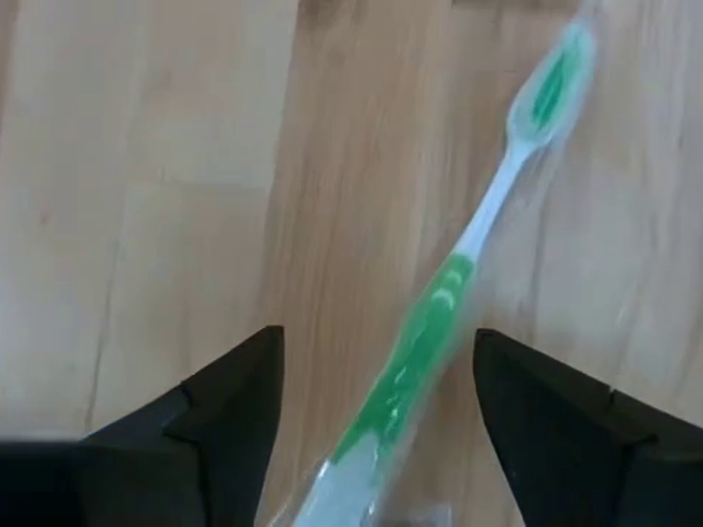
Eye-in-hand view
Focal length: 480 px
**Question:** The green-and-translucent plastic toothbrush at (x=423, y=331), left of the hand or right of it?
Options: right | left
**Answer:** right

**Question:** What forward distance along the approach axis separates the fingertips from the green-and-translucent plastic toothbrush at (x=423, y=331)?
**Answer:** 2.0 cm

